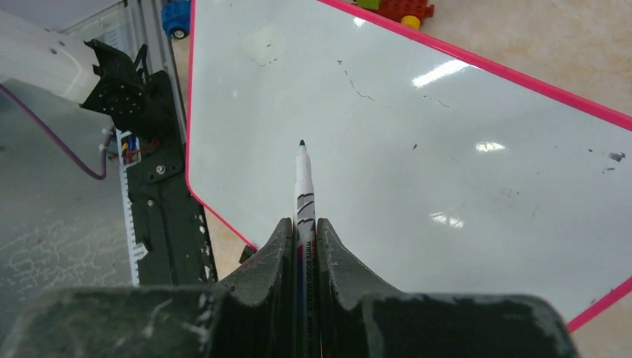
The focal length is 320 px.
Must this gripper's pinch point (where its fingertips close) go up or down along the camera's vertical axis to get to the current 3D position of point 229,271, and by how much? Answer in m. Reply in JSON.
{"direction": "down", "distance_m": 0.104}

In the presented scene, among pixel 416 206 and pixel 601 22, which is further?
pixel 601 22

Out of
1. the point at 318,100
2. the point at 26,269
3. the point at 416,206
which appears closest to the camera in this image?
the point at 416,206

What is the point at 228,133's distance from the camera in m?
0.338

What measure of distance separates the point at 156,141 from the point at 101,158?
4.05 inches

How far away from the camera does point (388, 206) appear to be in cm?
24.8

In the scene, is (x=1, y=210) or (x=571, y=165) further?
(x=1, y=210)

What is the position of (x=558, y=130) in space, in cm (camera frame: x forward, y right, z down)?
(17.7, 13.5, -2.8)

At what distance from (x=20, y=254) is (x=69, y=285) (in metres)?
0.129

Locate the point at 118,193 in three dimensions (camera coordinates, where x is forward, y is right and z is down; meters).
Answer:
(0.518, -0.320, 0.020)

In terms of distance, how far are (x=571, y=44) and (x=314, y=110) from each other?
38.0 cm

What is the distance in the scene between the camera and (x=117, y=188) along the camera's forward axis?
1.708 ft

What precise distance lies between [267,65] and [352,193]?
133mm

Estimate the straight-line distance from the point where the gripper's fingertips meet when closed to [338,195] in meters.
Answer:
0.126

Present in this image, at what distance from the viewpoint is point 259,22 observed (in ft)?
0.887

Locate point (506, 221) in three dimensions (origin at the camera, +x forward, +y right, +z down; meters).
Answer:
(0.205, 0.122, 0.026)

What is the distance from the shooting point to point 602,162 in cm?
17.1

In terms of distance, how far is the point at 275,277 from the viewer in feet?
0.260

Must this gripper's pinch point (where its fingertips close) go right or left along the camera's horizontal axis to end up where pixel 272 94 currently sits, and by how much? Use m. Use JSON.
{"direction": "left", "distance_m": 0.035}

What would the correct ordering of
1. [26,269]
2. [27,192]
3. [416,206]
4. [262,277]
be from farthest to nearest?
1. [27,192]
2. [26,269]
3. [416,206]
4. [262,277]

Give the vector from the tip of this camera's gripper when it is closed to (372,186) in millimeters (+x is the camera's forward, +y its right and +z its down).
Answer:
(103, 48, -17)

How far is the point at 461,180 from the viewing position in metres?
0.213

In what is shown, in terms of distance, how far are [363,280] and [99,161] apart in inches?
23.92

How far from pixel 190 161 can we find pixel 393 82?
27.6 centimetres

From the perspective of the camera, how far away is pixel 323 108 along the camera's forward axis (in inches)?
10.16

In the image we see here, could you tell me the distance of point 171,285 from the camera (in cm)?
45.2
